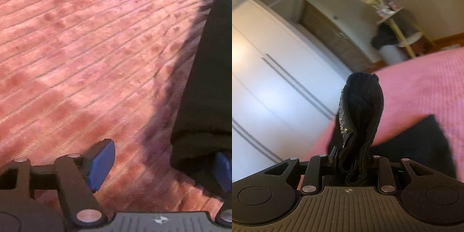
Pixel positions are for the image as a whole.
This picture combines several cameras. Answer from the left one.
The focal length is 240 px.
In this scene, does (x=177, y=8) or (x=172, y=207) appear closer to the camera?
(x=172, y=207)

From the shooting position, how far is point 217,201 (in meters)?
0.19

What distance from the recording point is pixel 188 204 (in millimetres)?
182

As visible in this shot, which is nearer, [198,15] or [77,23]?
[77,23]

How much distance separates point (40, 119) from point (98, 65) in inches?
2.55

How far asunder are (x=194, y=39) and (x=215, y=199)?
16.7 cm

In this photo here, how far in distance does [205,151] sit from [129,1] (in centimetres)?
16.8

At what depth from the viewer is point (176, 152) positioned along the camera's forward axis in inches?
6.06

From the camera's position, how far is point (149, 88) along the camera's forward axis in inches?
8.06

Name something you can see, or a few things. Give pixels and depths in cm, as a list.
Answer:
- pink ribbed bedspread (44, 12): 19.1 cm

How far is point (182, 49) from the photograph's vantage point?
0.24m

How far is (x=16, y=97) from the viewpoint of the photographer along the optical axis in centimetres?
16.1

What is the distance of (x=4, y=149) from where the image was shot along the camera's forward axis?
0.484ft

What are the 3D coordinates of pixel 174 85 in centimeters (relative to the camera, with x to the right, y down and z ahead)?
(5.2, -2.7, 21.6)

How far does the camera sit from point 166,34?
0.765 feet

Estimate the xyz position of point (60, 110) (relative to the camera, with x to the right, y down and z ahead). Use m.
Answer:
(-0.038, -0.003, 0.170)

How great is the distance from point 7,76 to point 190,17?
20.8 cm

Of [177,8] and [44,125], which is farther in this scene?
[177,8]
